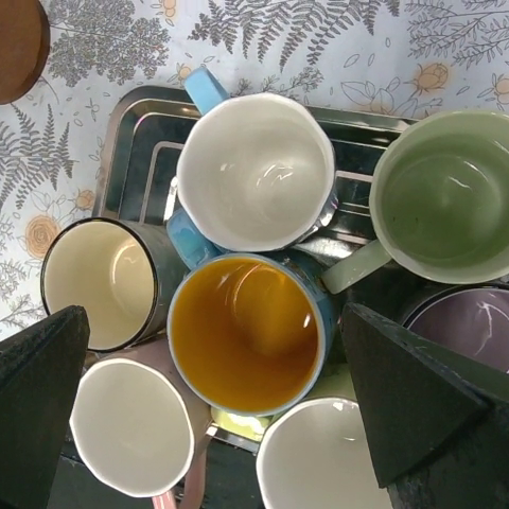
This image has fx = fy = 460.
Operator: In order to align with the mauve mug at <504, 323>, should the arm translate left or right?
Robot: Right
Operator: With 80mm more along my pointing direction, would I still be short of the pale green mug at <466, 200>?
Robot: Yes
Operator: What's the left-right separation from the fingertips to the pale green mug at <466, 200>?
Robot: Right: 164mm
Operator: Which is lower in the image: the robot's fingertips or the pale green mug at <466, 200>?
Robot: The robot's fingertips
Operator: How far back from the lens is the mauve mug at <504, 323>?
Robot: 288mm
